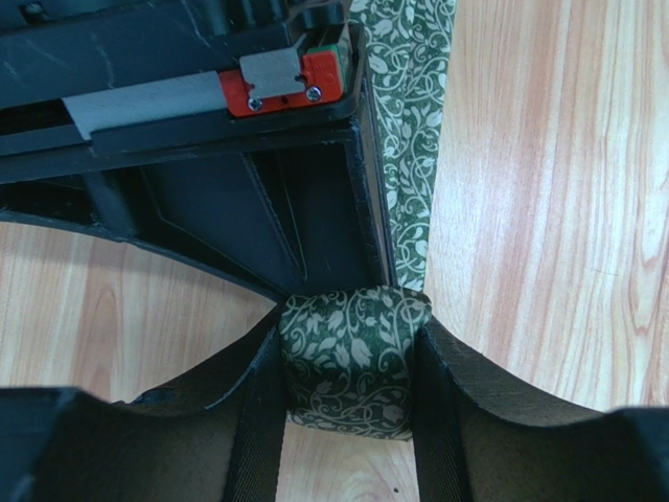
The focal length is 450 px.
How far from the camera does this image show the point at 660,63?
0.161 meters

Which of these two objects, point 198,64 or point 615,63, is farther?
point 615,63

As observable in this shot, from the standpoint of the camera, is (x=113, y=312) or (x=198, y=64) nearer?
(x=198, y=64)

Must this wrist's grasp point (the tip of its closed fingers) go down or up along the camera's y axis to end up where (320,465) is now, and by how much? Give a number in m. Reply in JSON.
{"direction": "down", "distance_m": 0.055}

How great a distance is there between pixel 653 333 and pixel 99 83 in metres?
0.184

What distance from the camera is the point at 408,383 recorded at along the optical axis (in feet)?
0.367

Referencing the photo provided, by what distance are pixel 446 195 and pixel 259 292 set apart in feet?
0.248

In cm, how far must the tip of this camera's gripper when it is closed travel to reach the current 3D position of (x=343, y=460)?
5.4

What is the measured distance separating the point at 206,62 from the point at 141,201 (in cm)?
4.7

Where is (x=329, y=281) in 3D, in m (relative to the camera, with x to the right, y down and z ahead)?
(-0.001, 0.009, 0.125)

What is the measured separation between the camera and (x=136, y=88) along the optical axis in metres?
0.076

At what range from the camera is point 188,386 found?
8.1cm

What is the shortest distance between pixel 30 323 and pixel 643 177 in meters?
0.223

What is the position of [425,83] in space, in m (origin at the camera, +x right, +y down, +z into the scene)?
(0.032, -0.058, 0.155)

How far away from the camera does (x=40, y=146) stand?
0.289 feet

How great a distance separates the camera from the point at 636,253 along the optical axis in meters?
0.158

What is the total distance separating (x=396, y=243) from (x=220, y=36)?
99 millimetres

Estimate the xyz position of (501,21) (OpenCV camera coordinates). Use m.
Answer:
(0.061, -0.083, 0.161)

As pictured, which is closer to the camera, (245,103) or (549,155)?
(245,103)

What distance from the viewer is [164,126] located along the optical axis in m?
0.081

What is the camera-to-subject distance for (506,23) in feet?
0.529

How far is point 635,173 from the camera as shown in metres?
0.159

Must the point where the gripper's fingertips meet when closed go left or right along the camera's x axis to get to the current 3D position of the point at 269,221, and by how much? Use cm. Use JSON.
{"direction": "left", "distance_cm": 2.1}

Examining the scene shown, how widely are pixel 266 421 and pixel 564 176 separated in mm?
134

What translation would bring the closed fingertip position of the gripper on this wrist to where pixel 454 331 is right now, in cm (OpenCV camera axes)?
(3.7, 0.8, 0.8)
